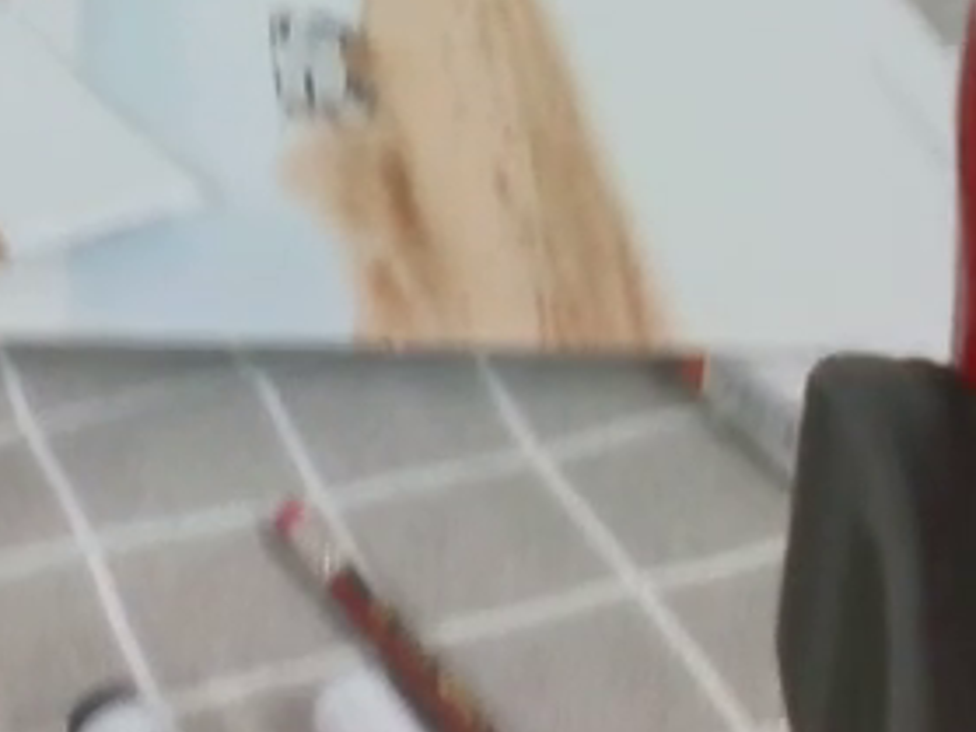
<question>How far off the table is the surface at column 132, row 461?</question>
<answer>0.0 centimeters</answer>
